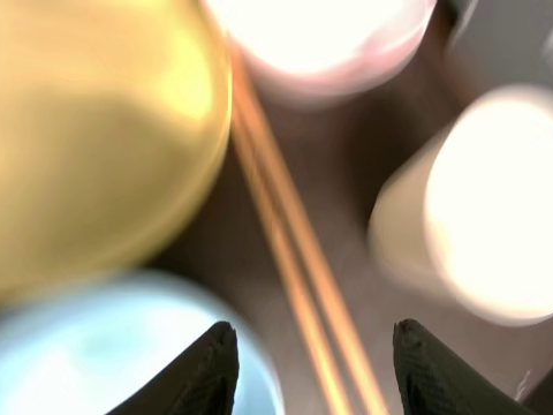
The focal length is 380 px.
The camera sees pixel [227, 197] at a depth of 191 mm.
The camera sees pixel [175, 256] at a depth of 184 mm.
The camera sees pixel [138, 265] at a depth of 181 mm.
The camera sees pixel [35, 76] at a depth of 184 mm.
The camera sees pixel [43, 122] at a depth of 182 mm.
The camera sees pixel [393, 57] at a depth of 214 mm.
